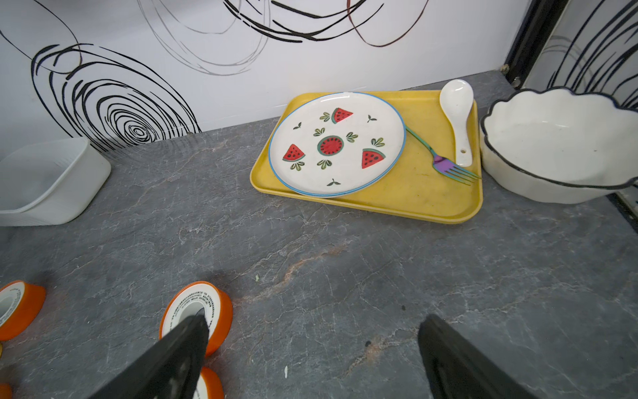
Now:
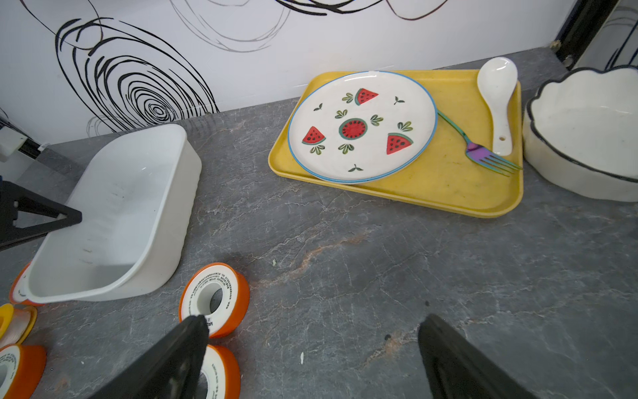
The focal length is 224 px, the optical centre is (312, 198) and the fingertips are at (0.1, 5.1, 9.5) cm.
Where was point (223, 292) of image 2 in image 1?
[206, 311]
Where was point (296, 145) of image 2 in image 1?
[276, 162]
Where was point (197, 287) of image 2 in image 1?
[179, 308]
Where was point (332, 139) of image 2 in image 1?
[311, 156]
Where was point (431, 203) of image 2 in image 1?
[403, 213]
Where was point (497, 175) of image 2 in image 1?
[460, 184]
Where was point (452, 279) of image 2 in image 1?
[425, 282]
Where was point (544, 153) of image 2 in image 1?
[498, 163]
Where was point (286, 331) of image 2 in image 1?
[269, 346]
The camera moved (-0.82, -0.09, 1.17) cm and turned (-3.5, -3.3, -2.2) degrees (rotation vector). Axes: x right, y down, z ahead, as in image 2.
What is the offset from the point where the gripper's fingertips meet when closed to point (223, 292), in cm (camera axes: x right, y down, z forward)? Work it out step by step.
Same point in image 1: (206, 311)
Lens distortion: small
With the camera's turn undone = (206, 311) rotated by (3.5, 3.3, 2.2) degrees = (220, 288)
Shift in y = 288 - 292 = -4 px, too small to triangulate
Depth: about 24.1 cm
Right of the camera: about -9.5 cm
Down from the camera: about 9.4 cm
Offset = (right, down, depth) - fingertips = (-9.5, 9.4, 24.1) - (0.1, 5.1, 9.5) = (-9.6, 4.3, 14.6) cm
Between the fingers? no
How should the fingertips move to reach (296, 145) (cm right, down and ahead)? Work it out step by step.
Same point in image 1: (276, 162)
Lens distortion: small
With the camera's turn undone = (276, 162) rotated by (3.5, 3.3, 2.2) degrees = (290, 147)
Shift in x = 290 - 296 = -6 px, too small to triangulate
Depth: about 32.9 cm
Right of the camera: about -2.3 cm
Down from the camera: about -7.3 cm
Offset = (right, down, depth) - fingertips = (-2.3, -7.3, 32.9) - (0.1, 5.1, 9.5) = (-2.4, -12.4, 23.4) cm
Between the fingers? no
